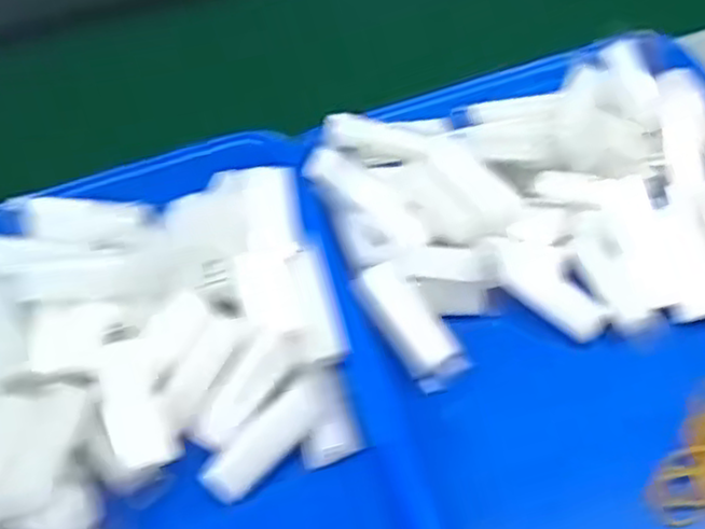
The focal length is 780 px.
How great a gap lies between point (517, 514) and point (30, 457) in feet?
0.704

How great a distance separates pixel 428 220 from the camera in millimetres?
396

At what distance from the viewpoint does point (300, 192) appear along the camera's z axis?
400mm

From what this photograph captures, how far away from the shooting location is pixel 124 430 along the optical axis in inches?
13.18

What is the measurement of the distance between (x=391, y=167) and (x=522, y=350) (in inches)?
4.60

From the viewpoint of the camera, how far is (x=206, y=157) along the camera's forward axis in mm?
412

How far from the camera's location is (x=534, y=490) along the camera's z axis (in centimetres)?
36.9

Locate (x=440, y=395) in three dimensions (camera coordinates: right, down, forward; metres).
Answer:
(0.041, 0.061, 0.364)

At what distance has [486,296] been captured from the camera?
0.376 metres

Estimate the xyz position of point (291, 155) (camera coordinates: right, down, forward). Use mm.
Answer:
(-31, -57, 406)

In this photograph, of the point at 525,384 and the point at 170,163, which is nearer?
the point at 525,384

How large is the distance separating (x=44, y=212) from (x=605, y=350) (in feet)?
0.940

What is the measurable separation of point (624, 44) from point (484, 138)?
0.345 feet

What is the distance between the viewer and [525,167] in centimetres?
38.4

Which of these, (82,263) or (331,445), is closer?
(331,445)

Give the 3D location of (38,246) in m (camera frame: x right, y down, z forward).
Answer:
(-0.150, -0.009, 0.388)

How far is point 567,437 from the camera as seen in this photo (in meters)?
0.372

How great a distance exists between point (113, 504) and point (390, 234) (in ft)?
0.575

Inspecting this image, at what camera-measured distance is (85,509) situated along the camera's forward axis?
33.1 cm

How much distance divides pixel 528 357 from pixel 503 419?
0.032 metres

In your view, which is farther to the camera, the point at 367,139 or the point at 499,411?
the point at 367,139
